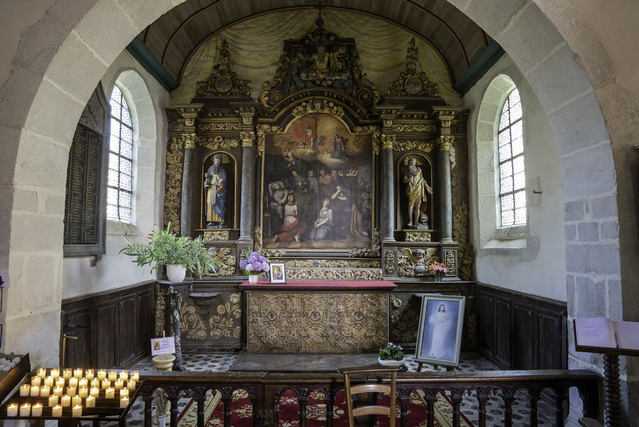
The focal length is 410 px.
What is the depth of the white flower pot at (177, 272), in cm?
542.6
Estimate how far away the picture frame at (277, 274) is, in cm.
678.5
